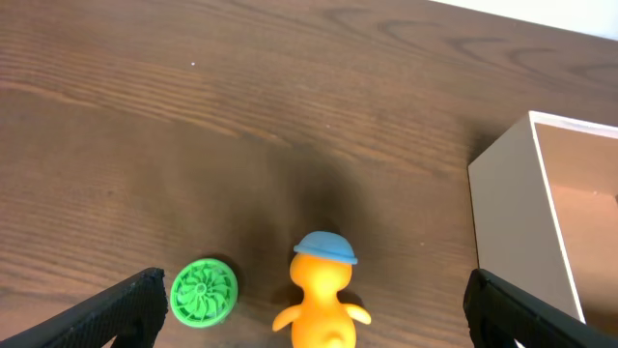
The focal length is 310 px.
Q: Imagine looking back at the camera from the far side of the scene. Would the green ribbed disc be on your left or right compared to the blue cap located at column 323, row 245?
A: right
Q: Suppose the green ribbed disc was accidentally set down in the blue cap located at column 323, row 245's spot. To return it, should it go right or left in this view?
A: left
